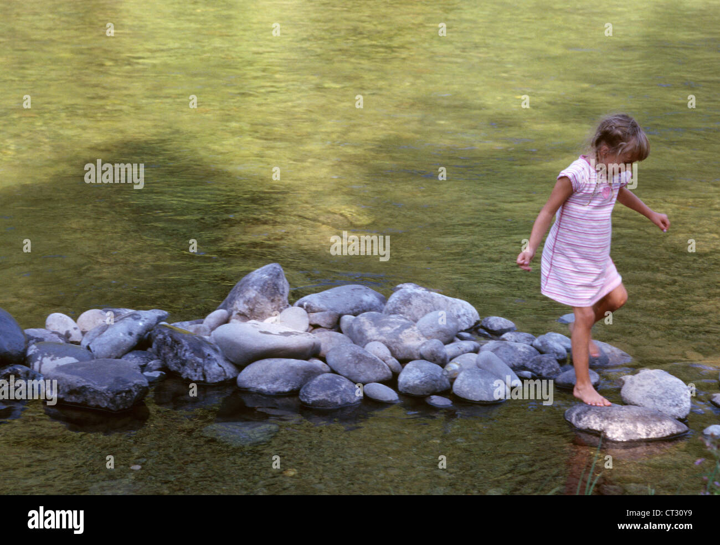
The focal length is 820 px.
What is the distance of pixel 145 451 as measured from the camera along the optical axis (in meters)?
3.27

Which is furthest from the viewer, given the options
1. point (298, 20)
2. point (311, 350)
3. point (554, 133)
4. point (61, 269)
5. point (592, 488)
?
point (298, 20)

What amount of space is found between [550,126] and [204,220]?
418 cm

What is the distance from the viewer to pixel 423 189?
6.63 m

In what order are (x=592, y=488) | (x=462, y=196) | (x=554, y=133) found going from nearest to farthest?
(x=592, y=488) → (x=462, y=196) → (x=554, y=133)

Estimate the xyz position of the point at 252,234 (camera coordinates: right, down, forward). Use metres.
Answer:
(-0.75, -0.26, 5.70)

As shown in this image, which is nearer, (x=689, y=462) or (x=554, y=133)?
(x=689, y=462)

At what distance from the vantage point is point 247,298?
430 cm

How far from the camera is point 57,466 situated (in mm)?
3141

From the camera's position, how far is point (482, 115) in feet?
29.2

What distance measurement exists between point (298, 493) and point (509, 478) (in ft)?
2.61

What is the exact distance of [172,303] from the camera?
4.61 m

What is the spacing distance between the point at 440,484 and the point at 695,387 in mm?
1450

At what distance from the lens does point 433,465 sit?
10.5 feet

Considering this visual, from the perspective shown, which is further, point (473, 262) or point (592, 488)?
point (473, 262)

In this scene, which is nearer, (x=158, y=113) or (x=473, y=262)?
(x=473, y=262)

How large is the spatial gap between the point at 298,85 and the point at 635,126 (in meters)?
6.97

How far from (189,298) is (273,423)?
4.63ft

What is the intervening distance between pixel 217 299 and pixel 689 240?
10.5ft

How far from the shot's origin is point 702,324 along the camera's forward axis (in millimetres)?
4383

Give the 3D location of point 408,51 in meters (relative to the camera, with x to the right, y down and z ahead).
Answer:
(0.71, -3.26, 12.11)

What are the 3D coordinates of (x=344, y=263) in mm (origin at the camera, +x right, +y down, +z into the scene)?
(-97, -60, 5246)

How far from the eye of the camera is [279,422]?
11.5 feet
